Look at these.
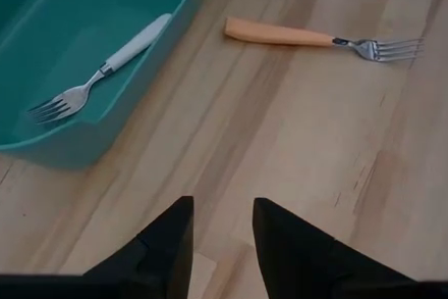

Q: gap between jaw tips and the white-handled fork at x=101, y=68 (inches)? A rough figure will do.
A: 10
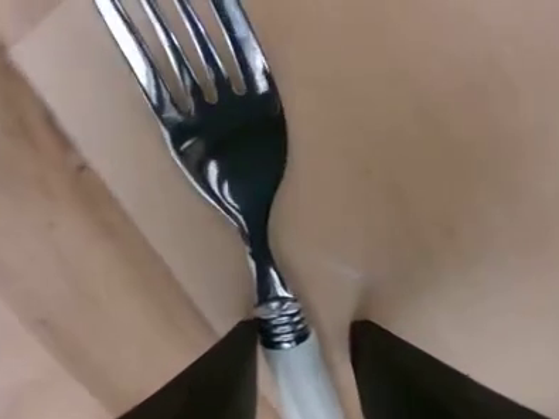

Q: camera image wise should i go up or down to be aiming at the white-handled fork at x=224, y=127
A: up
